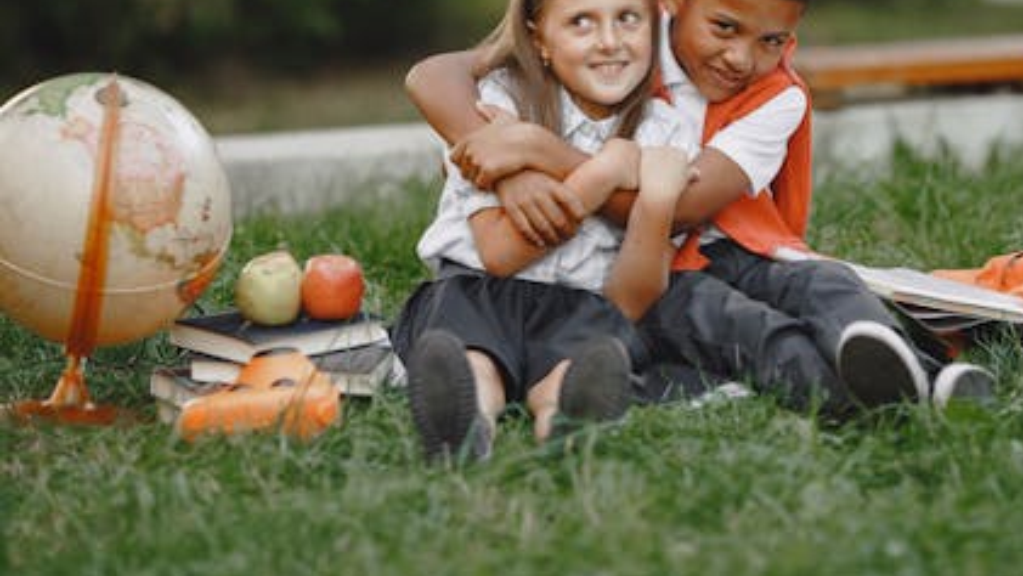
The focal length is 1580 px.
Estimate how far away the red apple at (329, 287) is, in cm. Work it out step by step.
Edge pixels: (332, 253), (332, 321)
Actual size ~ 14.7 cm
Size in pixels = 321 - 253 = 68 px
Distance from the camera = focal length * actual size / size in pixels = 1580 * 14.7 / 68 = 341.6 cm
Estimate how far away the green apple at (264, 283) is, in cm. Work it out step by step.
Edge pixels: (274, 251), (274, 326)
Actual size ~ 16.2 cm
Size in pixels = 326 - 251 = 75 px
Distance from the camera = focal length * actual size / size in pixels = 1580 * 16.2 / 75 = 341.3 cm
